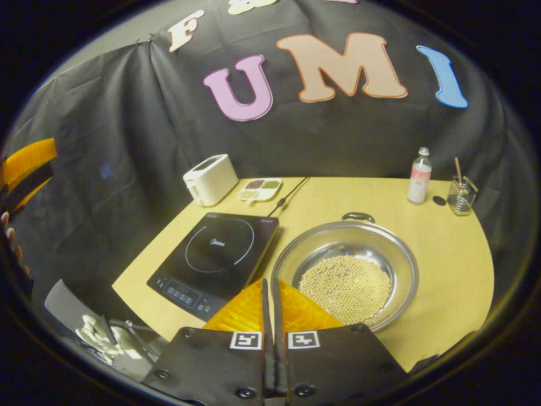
Q1. In this picture, how far from the camera is the point at [261, 254]?
A1. 37.1cm

Q2. How far is the point at [185, 159] from me, looking through this camera?
A2. 82.9cm

Q3. What distance separates the point at [213, 272] from the camera?
A3. 34.1cm

Q4. How far into the scene is the pot located at [345, 270], counting from the camera?
A4. 33.7cm

Q5. Find the distance between the loop handle located at [358, 216] and the camera.
A5. 43.9cm

Q6. Need depth of the point at [141, 142] from the camera.
A6. 66.8cm

Q7. Tell me which of the small dish located at [259, 190] and the point at [344, 205] is more distant from the lens.
A7. the small dish located at [259, 190]

